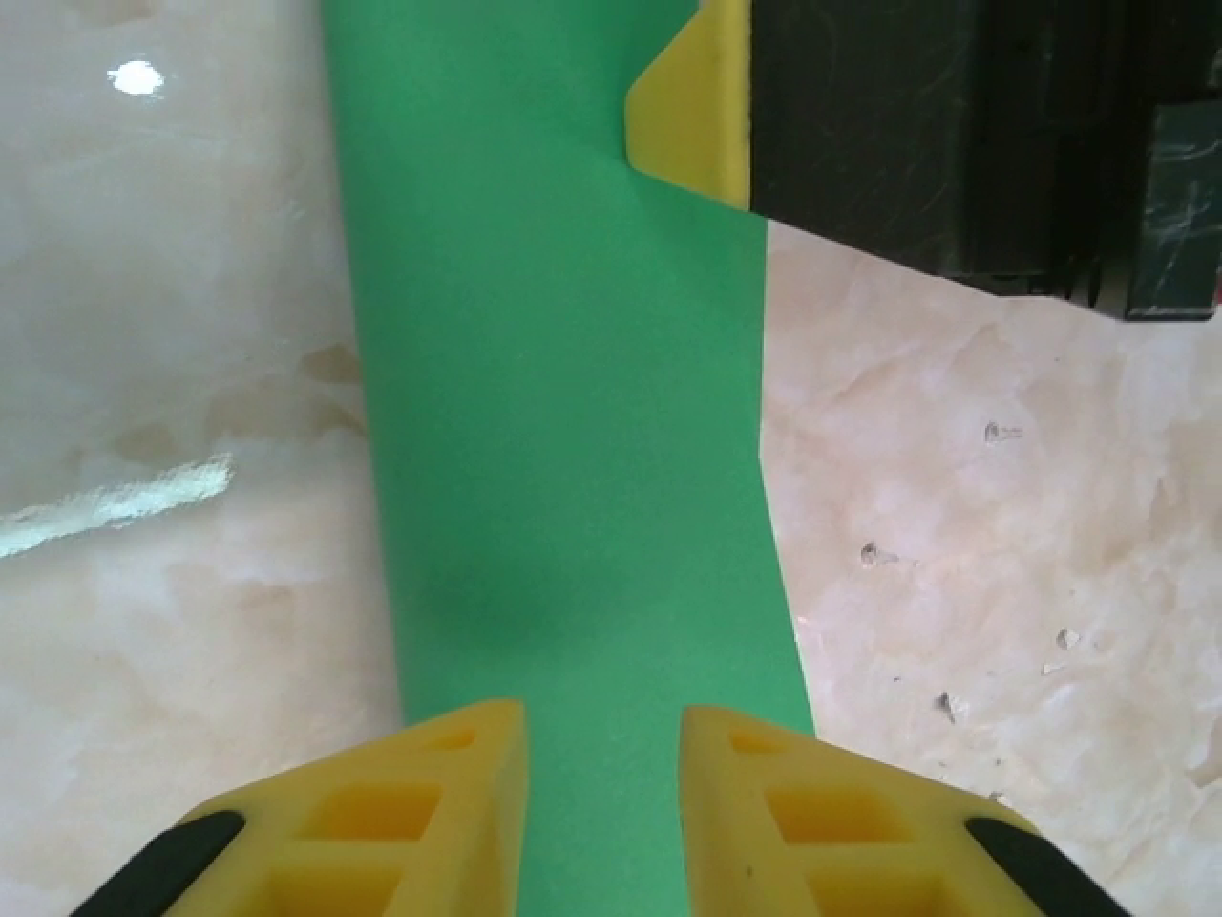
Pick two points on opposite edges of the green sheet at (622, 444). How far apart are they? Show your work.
Real size ≈ 8.7 cm
Opposite edges: (377, 471), (756, 430)
Size in pixels = √((756 − 377)² + (471 − 430)²) = 381 px
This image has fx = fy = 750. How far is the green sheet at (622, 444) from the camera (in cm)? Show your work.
Distance = focal length × real size / size in pixels = 750 × 8.7 / 381 = 17.1 cm
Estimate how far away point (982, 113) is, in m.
0.09
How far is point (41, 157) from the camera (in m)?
0.13
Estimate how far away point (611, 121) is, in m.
0.16
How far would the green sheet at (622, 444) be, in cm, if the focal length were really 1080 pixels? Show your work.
Distance = focal length × real size / size in pixels = 1080 × 8.7 / 381 = 24.7 cm
